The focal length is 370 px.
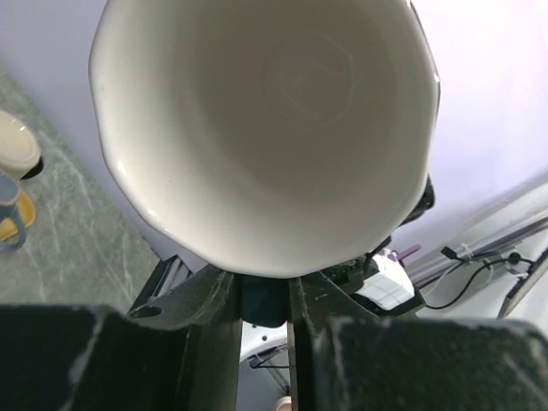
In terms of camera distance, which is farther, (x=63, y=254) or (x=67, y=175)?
(x=67, y=175)

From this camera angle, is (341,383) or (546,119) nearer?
(341,383)

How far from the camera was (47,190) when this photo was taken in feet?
1.833

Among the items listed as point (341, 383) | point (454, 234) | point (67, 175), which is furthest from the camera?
point (454, 234)

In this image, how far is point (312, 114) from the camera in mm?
120

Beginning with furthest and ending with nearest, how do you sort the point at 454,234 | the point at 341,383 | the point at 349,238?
1. the point at 454,234
2. the point at 349,238
3. the point at 341,383

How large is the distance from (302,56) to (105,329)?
101 mm

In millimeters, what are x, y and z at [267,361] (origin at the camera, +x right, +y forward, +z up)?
(-14, 864, -367)

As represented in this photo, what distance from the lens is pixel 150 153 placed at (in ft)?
0.334

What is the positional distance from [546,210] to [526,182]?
69 mm

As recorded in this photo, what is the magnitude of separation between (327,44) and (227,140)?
0.140 feet

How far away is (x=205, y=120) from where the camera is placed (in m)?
0.116

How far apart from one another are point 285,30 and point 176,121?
0.140ft

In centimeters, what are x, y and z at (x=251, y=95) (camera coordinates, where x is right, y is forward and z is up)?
(-0.7, 12.0, 3.6)

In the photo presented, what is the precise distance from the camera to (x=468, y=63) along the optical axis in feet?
2.184

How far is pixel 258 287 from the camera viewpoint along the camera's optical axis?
121mm

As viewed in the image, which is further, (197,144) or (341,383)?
(197,144)

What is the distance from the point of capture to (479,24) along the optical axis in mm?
640

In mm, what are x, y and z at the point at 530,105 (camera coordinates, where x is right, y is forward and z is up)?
(503, 700, 196)

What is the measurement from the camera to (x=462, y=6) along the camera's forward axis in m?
0.627

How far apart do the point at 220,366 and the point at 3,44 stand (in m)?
0.798

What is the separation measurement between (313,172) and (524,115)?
779 millimetres

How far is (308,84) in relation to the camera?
4.62 inches
